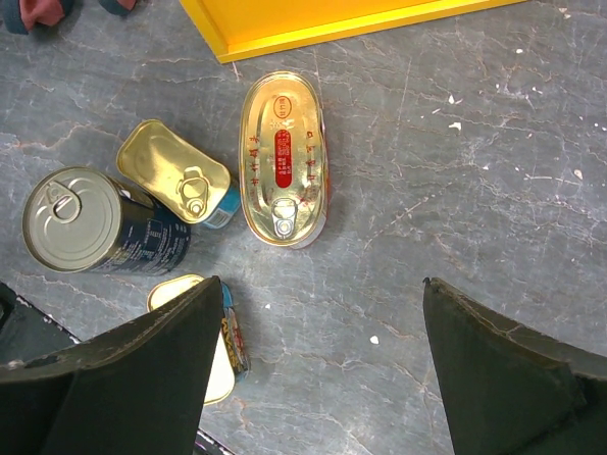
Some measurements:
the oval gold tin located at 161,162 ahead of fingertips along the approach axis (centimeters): 18.2
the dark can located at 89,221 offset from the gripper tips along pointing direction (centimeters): 10.4
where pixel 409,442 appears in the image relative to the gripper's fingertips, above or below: below
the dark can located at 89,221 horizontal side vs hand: left
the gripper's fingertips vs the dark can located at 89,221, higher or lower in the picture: lower
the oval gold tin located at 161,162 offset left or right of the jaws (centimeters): 13.5 to the left
